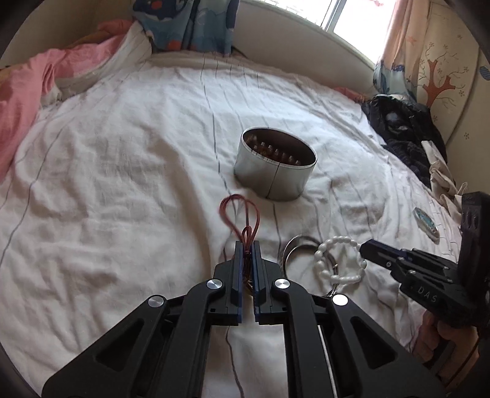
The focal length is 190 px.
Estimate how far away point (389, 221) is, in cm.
24.3
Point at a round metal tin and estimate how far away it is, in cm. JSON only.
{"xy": [276, 167], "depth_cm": 18.7}
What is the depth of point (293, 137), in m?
0.250
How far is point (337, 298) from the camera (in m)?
0.065
